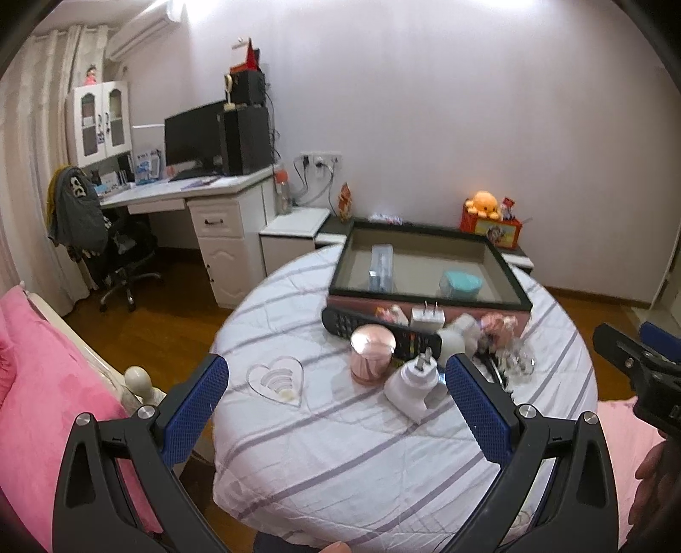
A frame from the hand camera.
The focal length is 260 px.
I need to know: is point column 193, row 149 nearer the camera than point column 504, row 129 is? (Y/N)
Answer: N
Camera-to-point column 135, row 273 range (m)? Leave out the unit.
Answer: 1.70
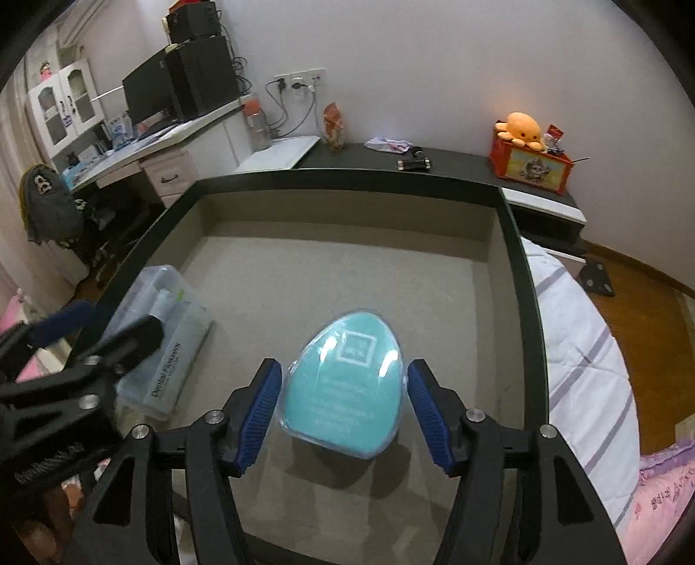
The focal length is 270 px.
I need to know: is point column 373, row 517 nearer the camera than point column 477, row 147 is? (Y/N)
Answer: Y
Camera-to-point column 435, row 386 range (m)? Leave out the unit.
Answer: 0.09
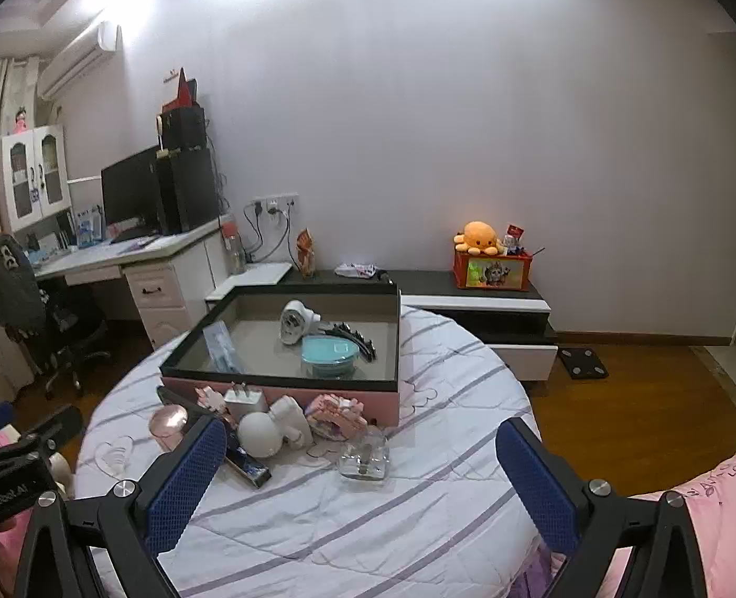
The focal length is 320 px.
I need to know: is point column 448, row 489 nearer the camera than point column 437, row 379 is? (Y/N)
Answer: Y
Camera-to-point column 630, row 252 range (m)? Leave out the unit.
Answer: 1.36
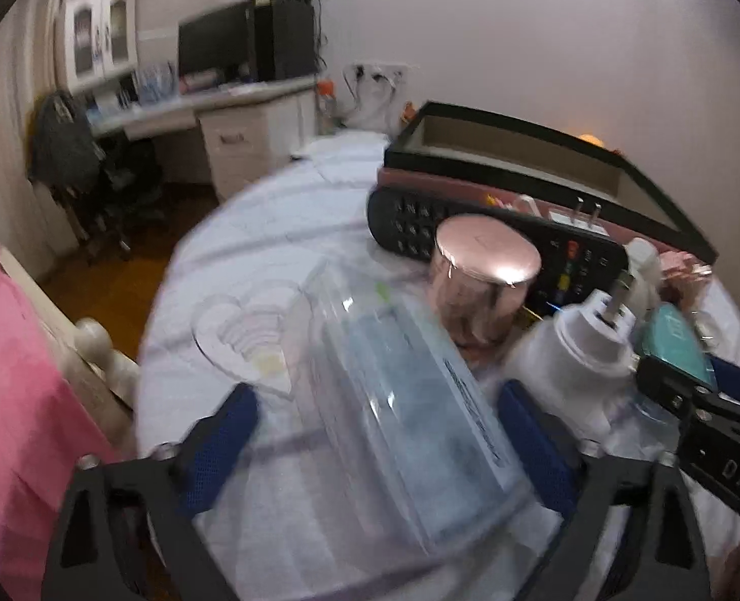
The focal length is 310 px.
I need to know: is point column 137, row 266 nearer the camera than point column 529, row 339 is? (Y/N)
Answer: N
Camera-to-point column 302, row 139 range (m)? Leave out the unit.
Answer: 1.15
